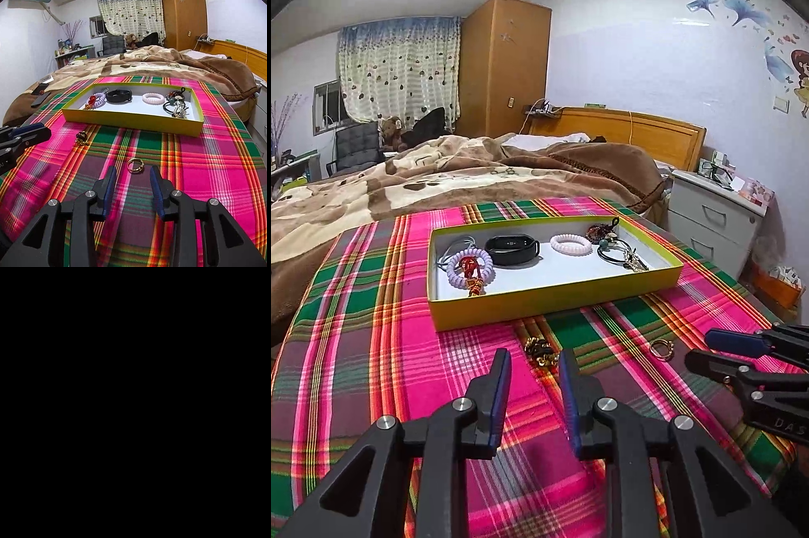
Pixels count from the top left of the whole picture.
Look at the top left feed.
**Question:** Estimate how far from the lens the plaid cloth near (204, 164) is. Tell me briefly.
**Answer:** Roughly 15.9 centimetres from the viewpoint.

**Question:** which of the point at (214, 135) and the point at (211, 157) does the camera see from farther away
Tell me briefly.
**Answer:** The point at (214, 135) is more distant.

**Question:** Quick check: how far is the point at (66, 107) from the yellow tray near (133, 121)? Tell me briefly.
**Answer:** approx 16.3 centimetres

**Question:** how far apart the plaid cloth near (204, 164) and the point at (82, 157)
Tell me briefly.
**Answer:** Just about 18.4 centimetres.

**Question:** What's the depth to the yellow tray near (133, 121)? Tell me briefly.
**Answer:** It's 21.5 centimetres away.

**Question:** how much further back is the point at (66, 107) compared to the point at (114, 224)
Tell me briefly.
**Answer:** By about 14.8 centimetres.

**Question:** The point at (82, 157) is how far from the camera? Tell me briefly.
**Answer:** The camera is 18.3 centimetres from the point at (82, 157).

**Question:** Between the point at (27, 145) and the point at (191, 164), what's closest to the camera? Tell me briefly.
**Answer:** The point at (27, 145) is in front.

